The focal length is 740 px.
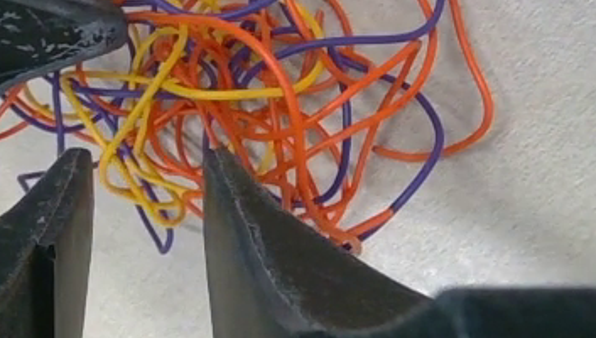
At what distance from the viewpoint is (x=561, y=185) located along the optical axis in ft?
0.62

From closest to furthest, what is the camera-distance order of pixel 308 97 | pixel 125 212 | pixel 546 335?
pixel 546 335 → pixel 308 97 → pixel 125 212

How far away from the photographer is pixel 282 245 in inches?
3.75

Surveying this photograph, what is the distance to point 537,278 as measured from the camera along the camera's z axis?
0.644ft

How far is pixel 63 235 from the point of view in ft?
0.32

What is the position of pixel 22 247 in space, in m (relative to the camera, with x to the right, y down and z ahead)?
(-0.034, 0.010, 0.088)

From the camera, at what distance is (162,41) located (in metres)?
0.18

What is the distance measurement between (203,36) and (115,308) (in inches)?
4.36

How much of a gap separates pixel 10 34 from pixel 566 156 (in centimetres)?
13.2

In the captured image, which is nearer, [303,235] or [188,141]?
[303,235]

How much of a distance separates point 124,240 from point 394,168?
9.3 cm

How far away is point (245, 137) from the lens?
19.2 cm

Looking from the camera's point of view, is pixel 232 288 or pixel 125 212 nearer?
pixel 232 288

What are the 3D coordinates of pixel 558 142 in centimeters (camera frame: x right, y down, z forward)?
(6.0, -0.7, 18.8)

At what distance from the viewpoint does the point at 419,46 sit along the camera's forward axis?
7.57 inches

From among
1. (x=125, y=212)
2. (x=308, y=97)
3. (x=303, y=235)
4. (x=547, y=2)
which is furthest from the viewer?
(x=125, y=212)

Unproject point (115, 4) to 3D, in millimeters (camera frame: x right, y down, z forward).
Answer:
(-44, -39, 169)

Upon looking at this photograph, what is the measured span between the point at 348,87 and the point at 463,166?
1.36 inches

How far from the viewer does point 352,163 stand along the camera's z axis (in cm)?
20.6

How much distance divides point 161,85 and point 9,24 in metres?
0.04

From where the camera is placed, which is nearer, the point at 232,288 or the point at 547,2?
the point at 232,288

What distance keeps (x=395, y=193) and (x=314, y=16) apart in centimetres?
5.2

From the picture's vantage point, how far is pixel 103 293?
0.25 meters
